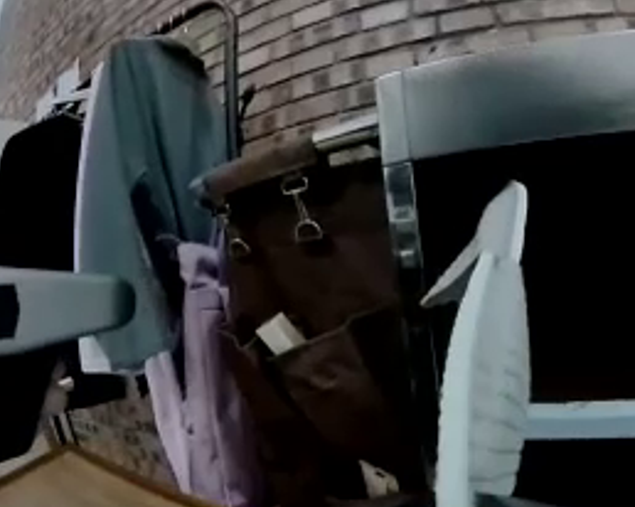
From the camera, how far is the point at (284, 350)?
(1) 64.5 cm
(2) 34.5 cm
2

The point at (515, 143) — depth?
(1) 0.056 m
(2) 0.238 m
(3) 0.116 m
2

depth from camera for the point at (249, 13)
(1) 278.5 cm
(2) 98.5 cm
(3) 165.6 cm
2

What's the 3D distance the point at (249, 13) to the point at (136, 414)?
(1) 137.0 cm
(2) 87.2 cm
1

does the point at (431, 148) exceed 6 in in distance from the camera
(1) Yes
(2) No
1

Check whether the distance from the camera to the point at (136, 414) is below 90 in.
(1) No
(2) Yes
2

